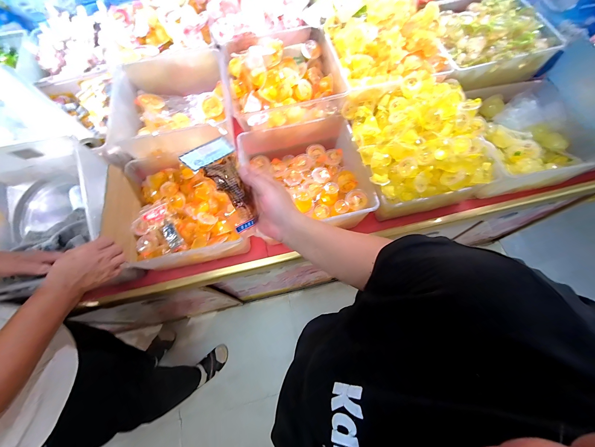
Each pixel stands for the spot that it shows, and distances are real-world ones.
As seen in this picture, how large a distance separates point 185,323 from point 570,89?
1.756m

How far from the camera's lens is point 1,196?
620 millimetres

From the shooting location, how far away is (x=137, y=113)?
744 mm

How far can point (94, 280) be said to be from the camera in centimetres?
47.8

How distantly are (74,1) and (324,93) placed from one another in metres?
0.827

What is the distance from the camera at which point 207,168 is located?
291 mm

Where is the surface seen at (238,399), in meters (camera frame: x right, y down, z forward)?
(-0.275, 0.818, 1.164)

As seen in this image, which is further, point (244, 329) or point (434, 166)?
point (244, 329)

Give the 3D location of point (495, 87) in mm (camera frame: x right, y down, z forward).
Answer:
(573, -393, 723)

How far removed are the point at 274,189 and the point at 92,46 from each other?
96.5cm

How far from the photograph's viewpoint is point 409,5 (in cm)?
73.4

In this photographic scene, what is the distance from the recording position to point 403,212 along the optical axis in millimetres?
632

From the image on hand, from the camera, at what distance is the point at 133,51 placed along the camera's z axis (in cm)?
77.2

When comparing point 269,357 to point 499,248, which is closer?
point 269,357

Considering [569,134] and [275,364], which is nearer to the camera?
[569,134]

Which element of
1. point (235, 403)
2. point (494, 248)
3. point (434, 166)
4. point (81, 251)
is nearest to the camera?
point (81, 251)

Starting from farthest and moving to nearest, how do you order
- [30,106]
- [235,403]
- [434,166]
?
[235,403] > [30,106] > [434,166]

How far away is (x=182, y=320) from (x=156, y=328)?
0.125 meters

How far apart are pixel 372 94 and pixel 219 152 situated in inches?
20.40

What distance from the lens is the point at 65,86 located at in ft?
2.329

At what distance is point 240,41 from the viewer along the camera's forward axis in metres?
0.728

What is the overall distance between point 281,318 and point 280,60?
112.0 centimetres

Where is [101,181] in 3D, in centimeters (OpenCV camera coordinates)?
(-43.7, -9.4, 55.7)
